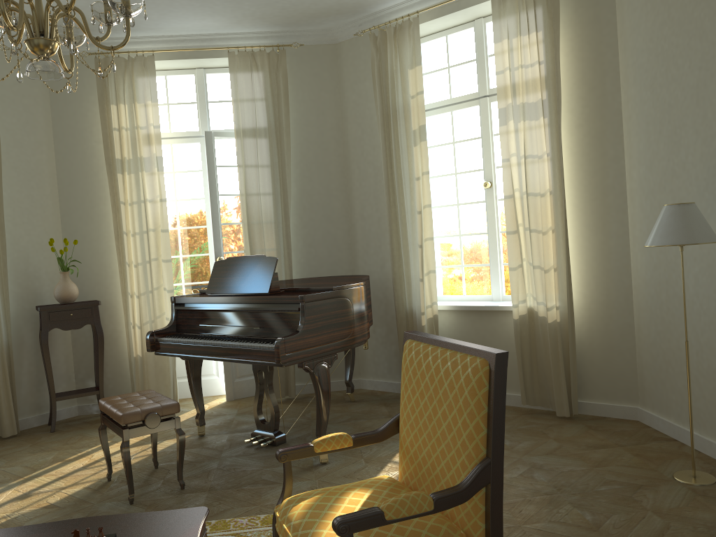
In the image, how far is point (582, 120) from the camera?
15.5ft

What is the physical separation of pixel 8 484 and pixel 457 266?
400 cm

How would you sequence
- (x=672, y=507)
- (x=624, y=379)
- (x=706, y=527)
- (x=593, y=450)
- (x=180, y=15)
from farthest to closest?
(x=180, y=15) → (x=624, y=379) → (x=593, y=450) → (x=672, y=507) → (x=706, y=527)

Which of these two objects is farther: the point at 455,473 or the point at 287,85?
the point at 287,85

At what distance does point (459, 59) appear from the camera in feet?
18.7

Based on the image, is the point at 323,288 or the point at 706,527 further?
the point at 323,288

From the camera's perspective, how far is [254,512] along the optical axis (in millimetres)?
3474

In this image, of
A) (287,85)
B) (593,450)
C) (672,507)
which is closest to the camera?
(672,507)

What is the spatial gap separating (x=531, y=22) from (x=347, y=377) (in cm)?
339

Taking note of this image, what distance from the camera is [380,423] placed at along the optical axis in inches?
198

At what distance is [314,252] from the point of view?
6.26 meters

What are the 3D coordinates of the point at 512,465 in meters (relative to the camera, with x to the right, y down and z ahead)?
(0.98, 1.24, 3.90)

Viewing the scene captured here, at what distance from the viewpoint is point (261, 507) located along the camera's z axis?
3544 millimetres

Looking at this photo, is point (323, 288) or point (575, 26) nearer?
point (323, 288)

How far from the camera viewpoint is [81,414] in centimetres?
606

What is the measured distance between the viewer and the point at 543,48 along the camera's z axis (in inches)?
185

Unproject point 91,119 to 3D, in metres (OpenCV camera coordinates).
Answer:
(-2.58, -1.44, 6.01)

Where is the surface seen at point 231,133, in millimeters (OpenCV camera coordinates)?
(-1273, -1357, 6252)

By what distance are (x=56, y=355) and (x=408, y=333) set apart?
4678mm

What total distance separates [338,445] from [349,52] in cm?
467

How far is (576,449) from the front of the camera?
13.4 ft

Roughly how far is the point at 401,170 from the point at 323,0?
63.9 inches

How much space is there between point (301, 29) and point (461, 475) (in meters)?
5.12
